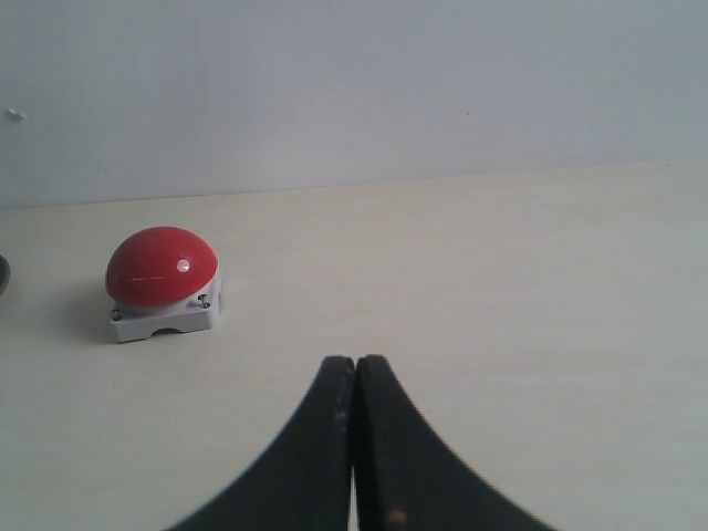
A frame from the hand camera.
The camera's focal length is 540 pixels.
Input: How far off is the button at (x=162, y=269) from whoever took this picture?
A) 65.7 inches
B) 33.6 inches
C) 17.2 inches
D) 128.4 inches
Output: C
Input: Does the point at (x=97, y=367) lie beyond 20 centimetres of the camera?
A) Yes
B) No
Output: A
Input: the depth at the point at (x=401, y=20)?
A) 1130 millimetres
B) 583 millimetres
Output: B
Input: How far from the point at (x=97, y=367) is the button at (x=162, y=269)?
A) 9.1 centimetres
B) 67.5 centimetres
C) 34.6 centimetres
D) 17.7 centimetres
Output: A
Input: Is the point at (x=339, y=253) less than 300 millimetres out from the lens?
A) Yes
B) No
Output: B
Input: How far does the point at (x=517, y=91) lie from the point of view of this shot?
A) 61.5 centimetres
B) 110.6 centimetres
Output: A
